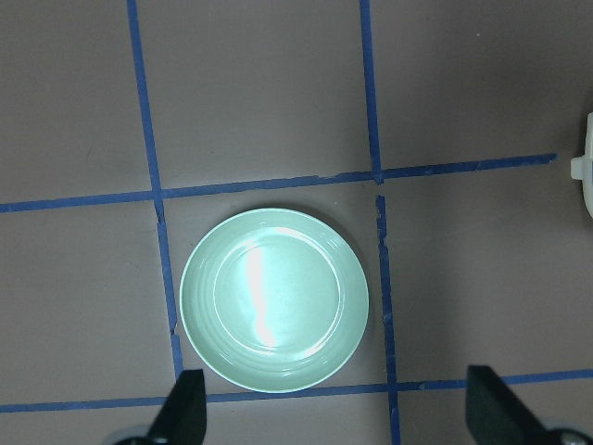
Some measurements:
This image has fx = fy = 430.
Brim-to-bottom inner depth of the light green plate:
0.5 inches
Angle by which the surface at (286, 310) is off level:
1 deg
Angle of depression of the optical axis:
82 deg
